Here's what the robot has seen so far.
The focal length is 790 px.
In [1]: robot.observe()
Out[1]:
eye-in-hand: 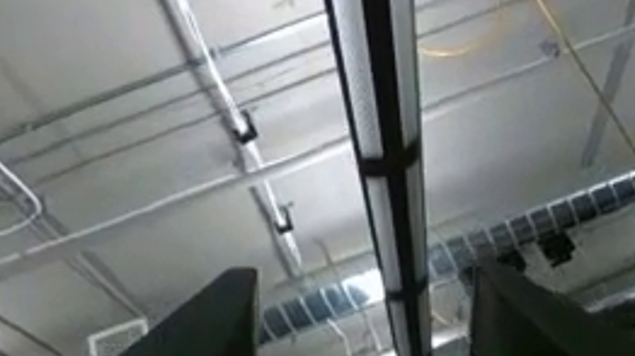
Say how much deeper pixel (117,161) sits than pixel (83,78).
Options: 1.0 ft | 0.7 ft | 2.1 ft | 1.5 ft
1.5 ft
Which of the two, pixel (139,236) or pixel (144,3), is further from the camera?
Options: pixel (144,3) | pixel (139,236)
pixel (139,236)
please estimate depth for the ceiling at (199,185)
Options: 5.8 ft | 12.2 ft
12.2 ft
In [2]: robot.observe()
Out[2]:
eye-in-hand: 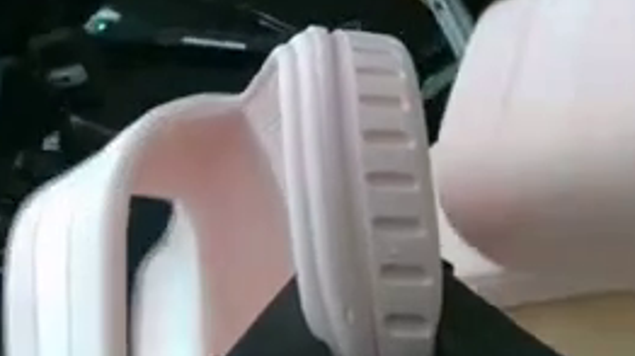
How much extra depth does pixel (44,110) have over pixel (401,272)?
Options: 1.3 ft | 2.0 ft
1.3 ft
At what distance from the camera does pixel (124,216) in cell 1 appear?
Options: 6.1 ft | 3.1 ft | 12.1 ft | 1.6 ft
12.1 ft
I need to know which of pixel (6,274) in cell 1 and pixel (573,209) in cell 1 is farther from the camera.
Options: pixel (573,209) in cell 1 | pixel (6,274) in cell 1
pixel (573,209) in cell 1
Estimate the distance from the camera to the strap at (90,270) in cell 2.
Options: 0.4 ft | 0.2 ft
0.4 ft
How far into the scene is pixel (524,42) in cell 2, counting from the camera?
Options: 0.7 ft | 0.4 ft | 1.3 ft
0.7 ft
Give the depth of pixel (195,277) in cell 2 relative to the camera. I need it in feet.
0.4 ft
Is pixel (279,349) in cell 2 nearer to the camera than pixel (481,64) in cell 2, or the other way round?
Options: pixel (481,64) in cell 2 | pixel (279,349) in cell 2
pixel (279,349) in cell 2
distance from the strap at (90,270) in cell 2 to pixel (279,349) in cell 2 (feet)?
0.2 ft
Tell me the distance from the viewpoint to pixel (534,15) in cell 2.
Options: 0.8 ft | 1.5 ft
0.8 ft
